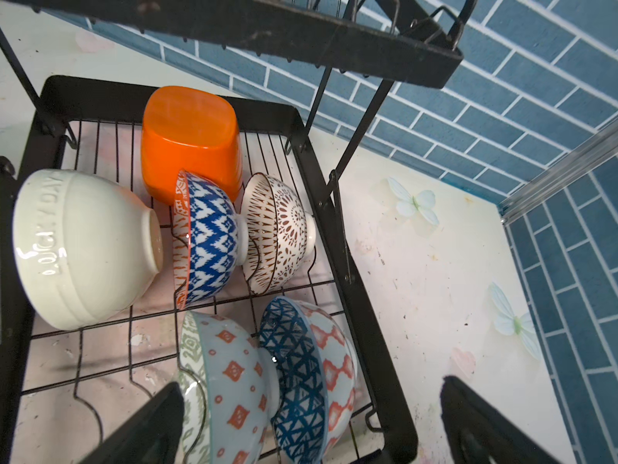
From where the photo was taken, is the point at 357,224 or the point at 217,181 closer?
the point at 217,181

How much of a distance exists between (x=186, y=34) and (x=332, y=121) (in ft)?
1.468

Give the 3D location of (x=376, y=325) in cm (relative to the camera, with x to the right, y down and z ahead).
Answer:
(6.6, 8.6, 25.1)

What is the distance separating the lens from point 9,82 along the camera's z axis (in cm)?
34.0

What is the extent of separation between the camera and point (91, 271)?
0.551 ft

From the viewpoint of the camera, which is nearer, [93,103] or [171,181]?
[171,181]

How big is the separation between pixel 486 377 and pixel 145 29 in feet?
1.495

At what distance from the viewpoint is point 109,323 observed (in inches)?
9.29

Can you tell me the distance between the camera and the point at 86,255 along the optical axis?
0.165m

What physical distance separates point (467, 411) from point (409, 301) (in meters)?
0.304

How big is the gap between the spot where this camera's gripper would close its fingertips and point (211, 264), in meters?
0.135

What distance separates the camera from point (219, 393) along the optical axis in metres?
0.139

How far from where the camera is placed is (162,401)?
79 mm

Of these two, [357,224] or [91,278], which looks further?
[357,224]

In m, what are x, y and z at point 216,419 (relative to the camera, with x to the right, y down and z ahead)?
(-0.048, 0.092, 0.133)

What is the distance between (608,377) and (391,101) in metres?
0.508

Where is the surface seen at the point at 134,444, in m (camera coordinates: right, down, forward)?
(-0.045, 0.052, 0.066)

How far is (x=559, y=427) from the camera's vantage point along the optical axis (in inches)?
13.22

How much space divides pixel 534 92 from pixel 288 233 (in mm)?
477

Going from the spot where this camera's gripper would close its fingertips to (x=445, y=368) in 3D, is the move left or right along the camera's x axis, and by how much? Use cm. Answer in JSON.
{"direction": "right", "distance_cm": 17.4}

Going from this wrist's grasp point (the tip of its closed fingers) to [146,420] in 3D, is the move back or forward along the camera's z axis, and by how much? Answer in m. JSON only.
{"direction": "back", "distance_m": 0.020}

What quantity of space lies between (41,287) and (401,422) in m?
0.281

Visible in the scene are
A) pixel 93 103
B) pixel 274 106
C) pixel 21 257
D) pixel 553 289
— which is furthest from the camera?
pixel 553 289

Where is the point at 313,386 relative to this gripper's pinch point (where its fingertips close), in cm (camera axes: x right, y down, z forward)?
(0.5, 8.2, 14.9)

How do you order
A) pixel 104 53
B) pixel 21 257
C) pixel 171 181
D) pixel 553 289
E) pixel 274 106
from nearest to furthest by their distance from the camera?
pixel 21 257 < pixel 171 181 < pixel 274 106 < pixel 104 53 < pixel 553 289

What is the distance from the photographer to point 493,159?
52.3 cm

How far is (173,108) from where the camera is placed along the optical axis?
25.8cm
